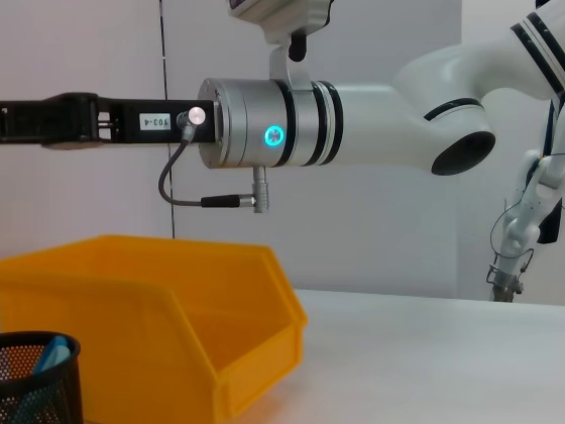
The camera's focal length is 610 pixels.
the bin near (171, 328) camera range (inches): 16.4
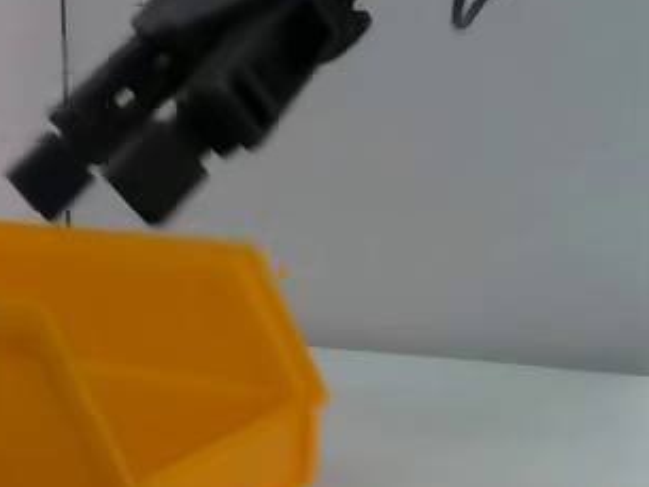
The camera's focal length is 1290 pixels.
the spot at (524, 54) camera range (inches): 31.6
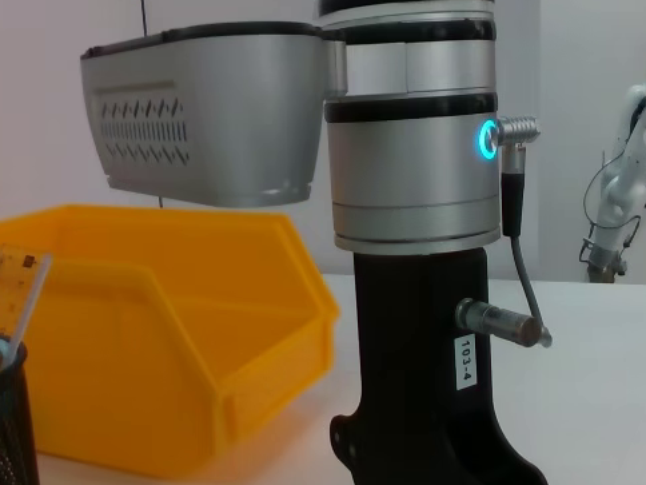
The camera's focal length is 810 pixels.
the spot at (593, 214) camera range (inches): 85.4
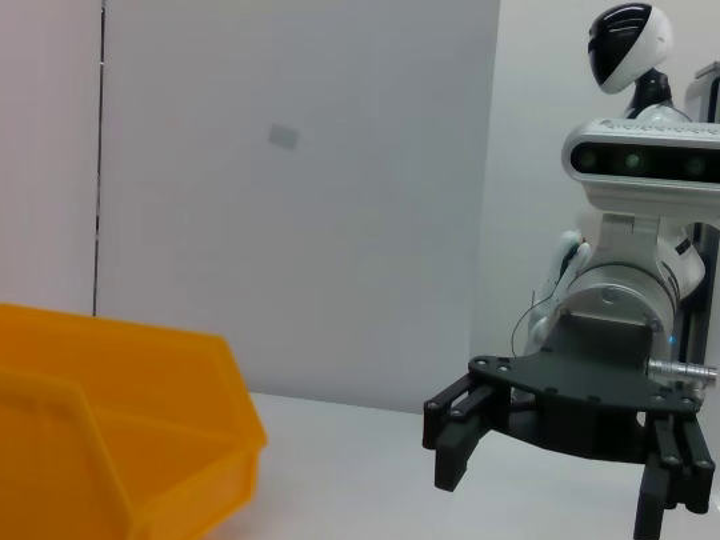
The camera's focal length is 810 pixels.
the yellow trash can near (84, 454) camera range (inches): 15.7
